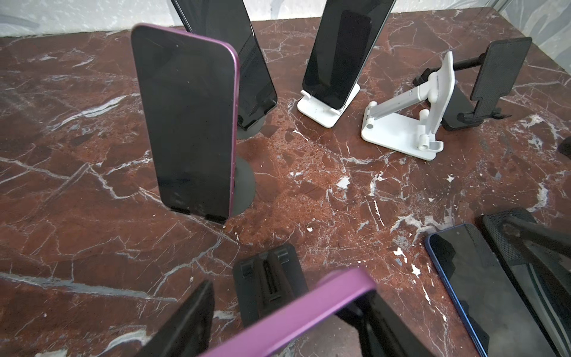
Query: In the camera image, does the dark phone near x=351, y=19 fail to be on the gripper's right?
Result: no
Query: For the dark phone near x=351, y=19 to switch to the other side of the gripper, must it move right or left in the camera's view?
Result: left
